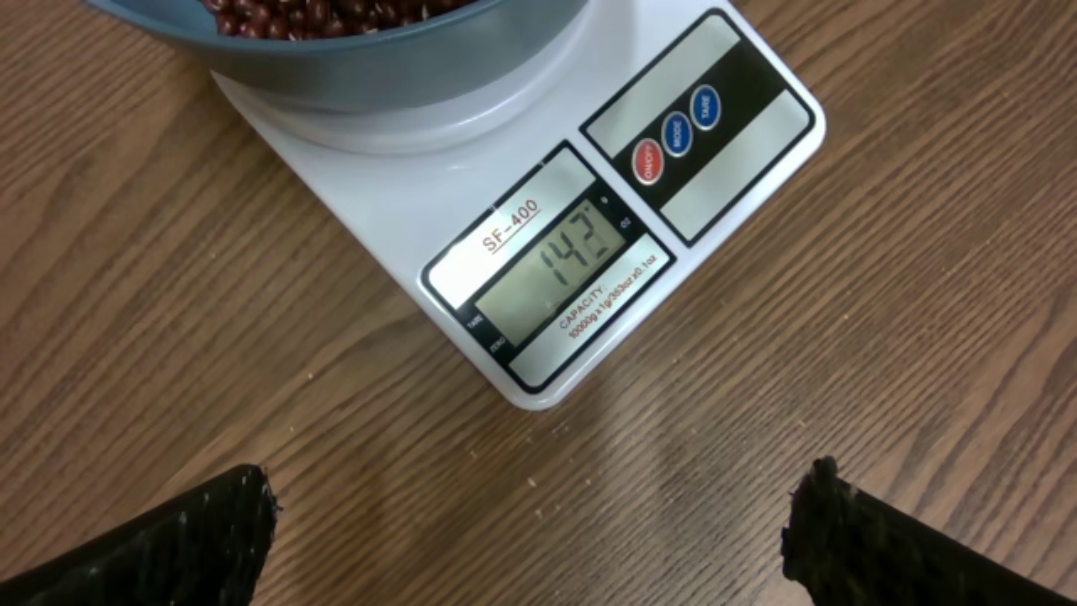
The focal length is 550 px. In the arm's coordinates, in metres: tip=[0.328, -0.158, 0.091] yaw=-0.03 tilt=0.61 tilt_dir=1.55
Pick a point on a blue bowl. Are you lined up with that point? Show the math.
Blue bowl: pixel (413, 66)
Where the gripper would land if lowered vertically: (539, 443)
Offset right in the image ≈ -0.028 m
Offset up in the image ≈ 0.088 m
Image right, in the arm's axes = (cos(yaw), sin(yaw)) = (cos(-0.03), sin(-0.03)) = (1.000, -0.030)
Image up, in the arm's axes = (-sin(yaw), cos(yaw)) = (0.030, 1.000)
Move = offset right × image right + offset up × image up = -0.028 × (1.000, -0.030) + 0.088 × (0.030, 1.000) = (-0.025, 0.089) m
Goal = tip + move = (0.328, -0.158) + (-0.025, 0.089) = (0.303, -0.069) m
Length of the move = √((-0.025)² + 0.089²) = 0.092 m
Lined up (within 0.02 m)? 0.092 ≥ 0.02, so no
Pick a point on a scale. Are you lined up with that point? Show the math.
Scale: pixel (541, 196)
Where the gripper would land if lowered vertically: (539, 443)
Offset right in the image ≈ 0.001 m
Offset up in the image ≈ 0.081 m
Image right, in the arm's axes = (cos(yaw), sin(yaw)) = (cos(-0.03), sin(-0.03)) = (1.000, -0.030)
Image up, in the arm's axes = (-sin(yaw), cos(yaw)) = (0.030, 1.000)
Move = offset right × image right + offset up × image up = 0.001 × (1.000, -0.030) + 0.081 × (0.030, 1.000) = (0.003, 0.081) m
Goal = tip + move = (0.328, -0.158) + (0.003, 0.081) = (0.331, -0.077) m
Length of the move = √(0.003² + 0.081²) = 0.081 m
Lined up (within 0.02 m)? 0.081 ≥ 0.02, so no
